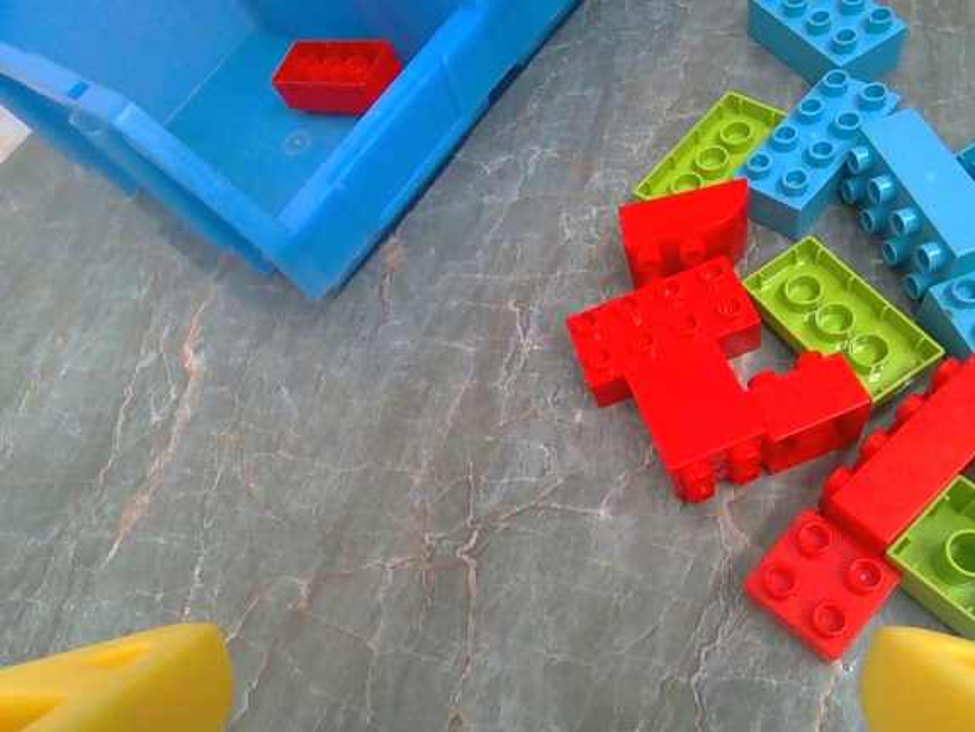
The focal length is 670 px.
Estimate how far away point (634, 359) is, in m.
0.237
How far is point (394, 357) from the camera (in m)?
0.291
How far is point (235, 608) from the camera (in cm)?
26.2
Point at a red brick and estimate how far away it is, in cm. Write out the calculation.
Position in the image: (337, 75)
Endpoints: (336, 40), (338, 113)
Apparent size = sqrt((338 - 336)**2 + (113 - 40)**2) = 73 px
Actual size ~ 3.8 cm
Depth = focal length * actual size / apparent size = 670 * 3.8 / 73 = 34.9 cm
